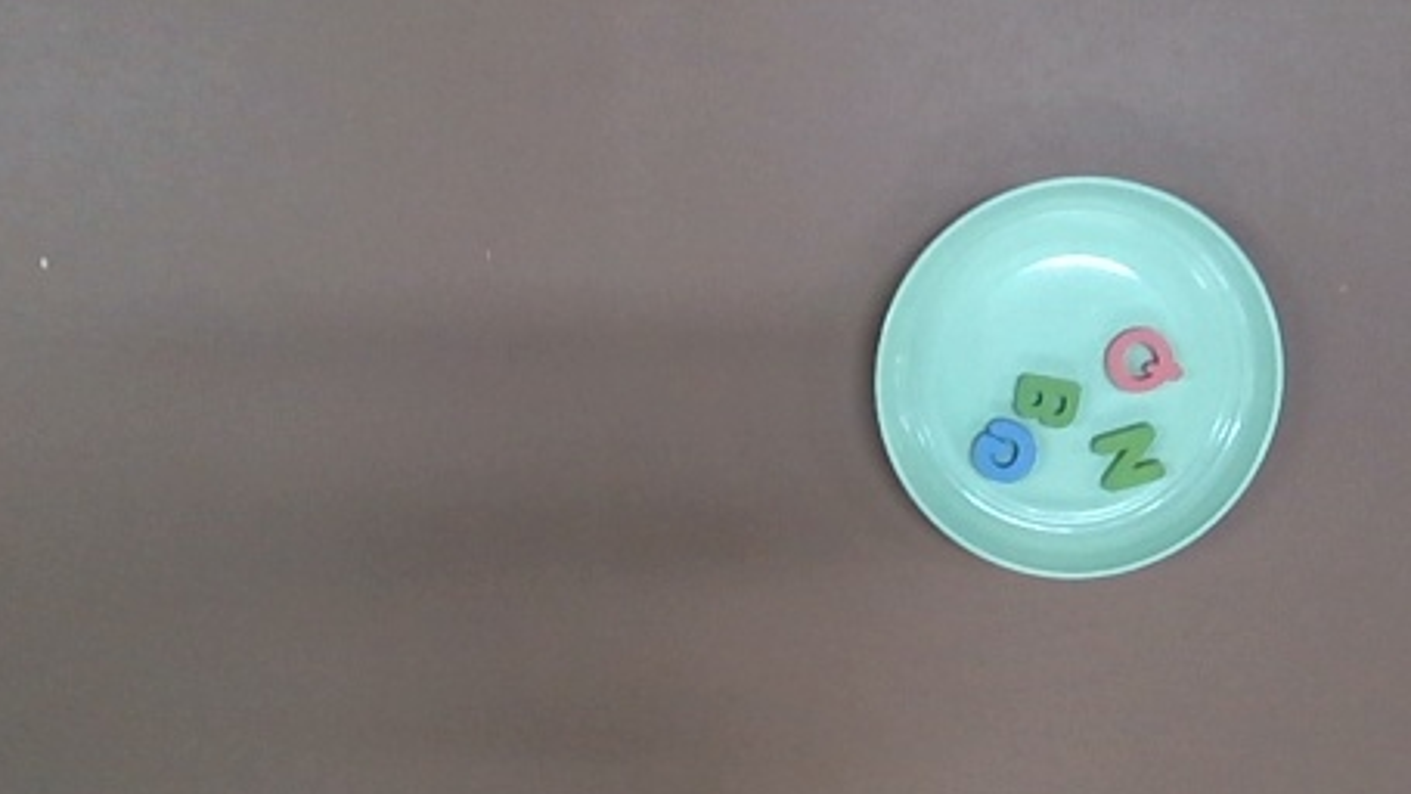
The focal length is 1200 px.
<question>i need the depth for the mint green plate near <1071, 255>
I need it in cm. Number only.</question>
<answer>58.9</answer>
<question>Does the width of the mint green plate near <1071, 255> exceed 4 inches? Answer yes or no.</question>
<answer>yes</answer>
